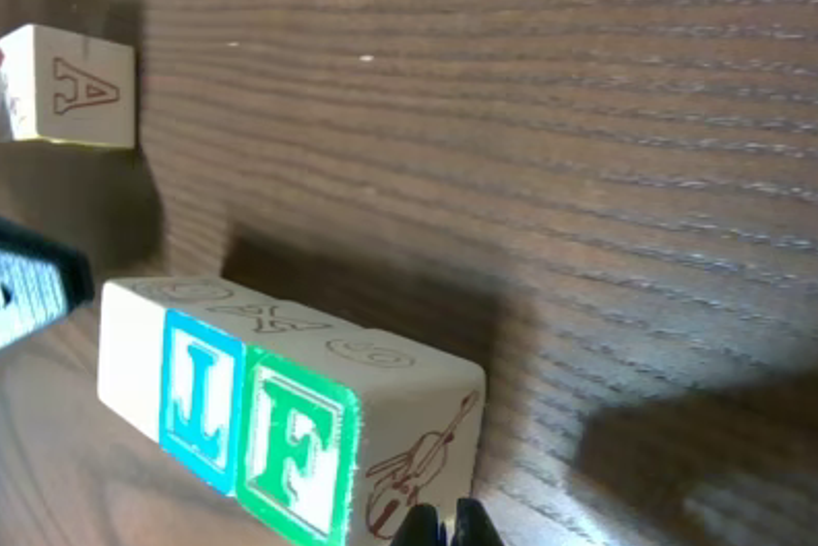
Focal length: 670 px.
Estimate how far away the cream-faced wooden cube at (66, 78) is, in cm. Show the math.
True size ≈ 3.0 cm
Endpoints: (66, 32), (66, 141)
Size in the image = 141 - 32 = 109 px
Depth = focal length * true size / size in the image = 670 * 3.0 / 109 = 18.4 cm
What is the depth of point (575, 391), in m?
0.106
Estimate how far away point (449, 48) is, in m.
0.120
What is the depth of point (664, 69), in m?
0.094
